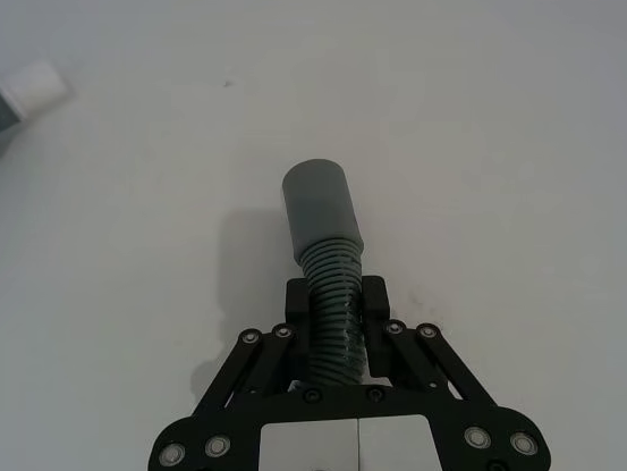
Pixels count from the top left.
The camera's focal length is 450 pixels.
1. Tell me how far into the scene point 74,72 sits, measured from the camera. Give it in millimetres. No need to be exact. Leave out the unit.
241
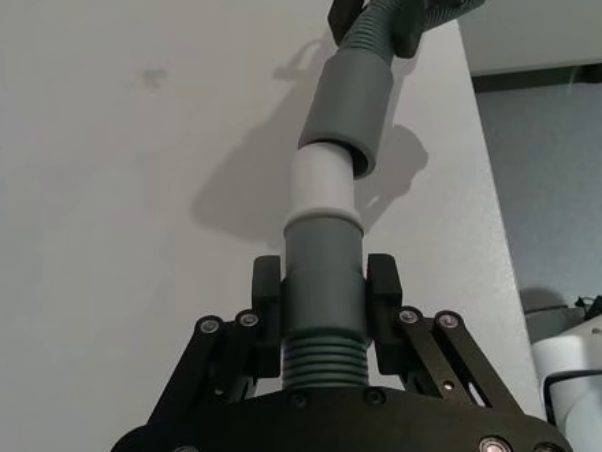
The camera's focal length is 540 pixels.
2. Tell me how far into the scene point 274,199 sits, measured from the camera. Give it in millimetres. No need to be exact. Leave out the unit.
309
